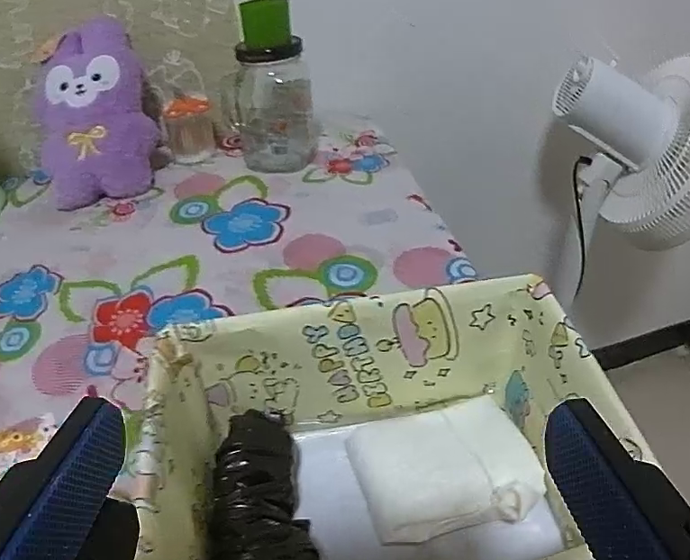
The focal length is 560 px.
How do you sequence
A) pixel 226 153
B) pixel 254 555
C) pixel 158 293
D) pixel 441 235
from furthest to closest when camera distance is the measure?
1. pixel 226 153
2. pixel 441 235
3. pixel 158 293
4. pixel 254 555

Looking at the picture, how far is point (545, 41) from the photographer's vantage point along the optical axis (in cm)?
72.1

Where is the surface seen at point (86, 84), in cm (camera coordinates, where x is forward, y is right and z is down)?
(54.2, -28.6, -21.5)

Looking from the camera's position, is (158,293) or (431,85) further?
(431,85)

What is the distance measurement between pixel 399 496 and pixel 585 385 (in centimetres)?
10.1

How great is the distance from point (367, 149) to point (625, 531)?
0.59 metres

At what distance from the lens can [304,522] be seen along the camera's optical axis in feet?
0.85

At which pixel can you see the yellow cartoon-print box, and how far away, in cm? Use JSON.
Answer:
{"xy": [393, 347], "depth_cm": 28.1}

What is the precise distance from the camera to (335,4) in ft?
2.10

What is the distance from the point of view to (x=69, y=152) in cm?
54.0

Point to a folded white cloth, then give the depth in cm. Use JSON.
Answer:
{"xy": [442, 482], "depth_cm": 25.4}

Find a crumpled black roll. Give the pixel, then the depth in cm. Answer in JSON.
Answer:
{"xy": [262, 518], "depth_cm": 23.2}

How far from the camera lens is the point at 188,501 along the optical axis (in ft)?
0.72

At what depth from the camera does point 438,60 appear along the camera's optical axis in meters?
0.71

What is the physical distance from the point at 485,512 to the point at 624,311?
41.24 inches

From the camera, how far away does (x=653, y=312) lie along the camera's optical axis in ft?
3.83

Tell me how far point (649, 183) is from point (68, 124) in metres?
0.71

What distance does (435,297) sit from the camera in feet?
0.89

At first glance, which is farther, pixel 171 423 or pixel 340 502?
pixel 340 502

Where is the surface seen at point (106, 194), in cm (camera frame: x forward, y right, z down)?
(57.9, -26.8, -9.5)
